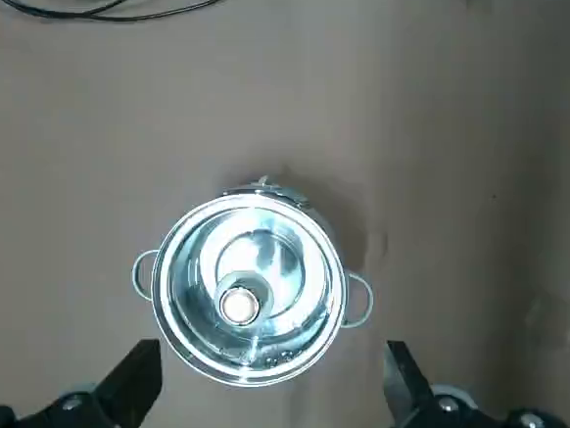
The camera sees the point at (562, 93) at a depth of 55.2 centimetres.
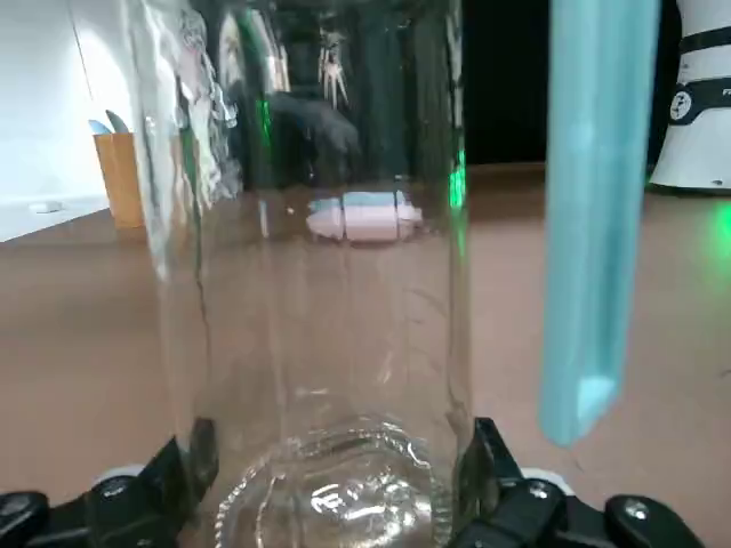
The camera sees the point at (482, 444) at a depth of 12.0 centimetres.
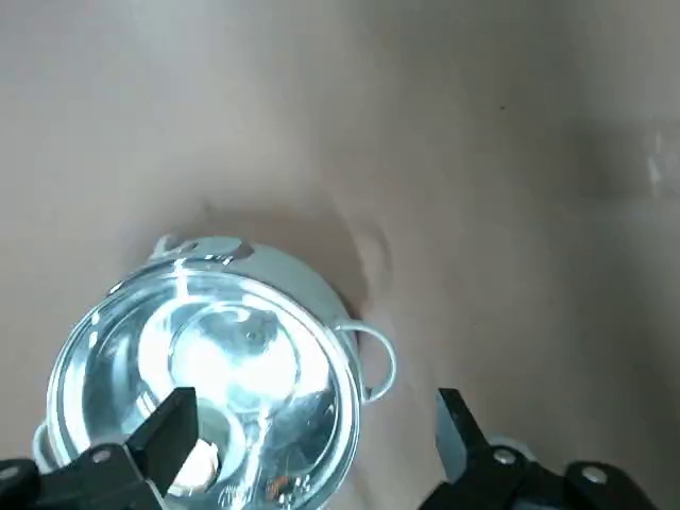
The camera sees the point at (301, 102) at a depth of 41.2 centimetres.
